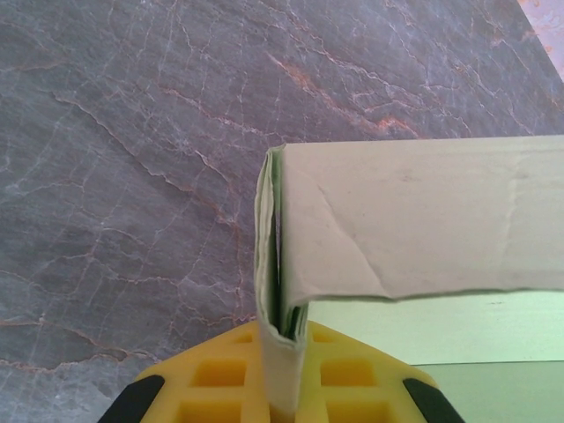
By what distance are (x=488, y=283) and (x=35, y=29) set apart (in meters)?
0.190

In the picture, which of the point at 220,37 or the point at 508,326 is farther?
the point at 220,37

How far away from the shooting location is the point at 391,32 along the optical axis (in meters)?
0.267

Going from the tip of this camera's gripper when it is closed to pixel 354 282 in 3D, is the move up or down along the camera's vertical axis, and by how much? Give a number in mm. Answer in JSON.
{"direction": "up", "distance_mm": 23}

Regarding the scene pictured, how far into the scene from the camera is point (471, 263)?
62mm

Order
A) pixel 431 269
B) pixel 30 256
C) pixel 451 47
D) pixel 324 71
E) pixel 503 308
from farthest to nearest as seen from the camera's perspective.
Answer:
1. pixel 451 47
2. pixel 324 71
3. pixel 30 256
4. pixel 503 308
5. pixel 431 269

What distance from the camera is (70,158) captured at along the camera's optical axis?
0.150m

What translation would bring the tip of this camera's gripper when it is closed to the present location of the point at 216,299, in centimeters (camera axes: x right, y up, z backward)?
(-3.2, -0.9, -8.2)

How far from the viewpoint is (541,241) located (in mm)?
63

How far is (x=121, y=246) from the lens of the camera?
0.512ft

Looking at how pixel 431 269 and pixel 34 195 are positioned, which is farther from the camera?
pixel 34 195

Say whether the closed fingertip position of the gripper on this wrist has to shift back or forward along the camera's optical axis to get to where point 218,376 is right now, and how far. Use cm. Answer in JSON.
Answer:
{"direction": "back", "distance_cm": 2.1}

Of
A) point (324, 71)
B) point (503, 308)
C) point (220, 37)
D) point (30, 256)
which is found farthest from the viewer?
point (324, 71)

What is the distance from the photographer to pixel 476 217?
6.6 centimetres

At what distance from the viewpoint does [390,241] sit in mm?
64

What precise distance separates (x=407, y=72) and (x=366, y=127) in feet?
0.234

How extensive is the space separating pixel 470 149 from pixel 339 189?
3.1 cm

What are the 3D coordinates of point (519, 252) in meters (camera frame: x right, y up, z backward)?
(0.044, -0.007, -0.063)

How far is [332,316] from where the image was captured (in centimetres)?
11.1

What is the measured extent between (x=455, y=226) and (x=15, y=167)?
0.160 m

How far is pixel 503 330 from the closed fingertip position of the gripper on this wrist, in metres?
0.085

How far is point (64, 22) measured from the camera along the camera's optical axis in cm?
15.4

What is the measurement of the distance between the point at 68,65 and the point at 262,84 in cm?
9.8

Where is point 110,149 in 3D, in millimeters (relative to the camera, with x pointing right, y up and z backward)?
(-77, 29, -158)

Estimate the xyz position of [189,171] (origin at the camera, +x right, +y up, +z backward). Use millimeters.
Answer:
(-45, 21, -176)

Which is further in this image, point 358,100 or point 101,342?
point 358,100
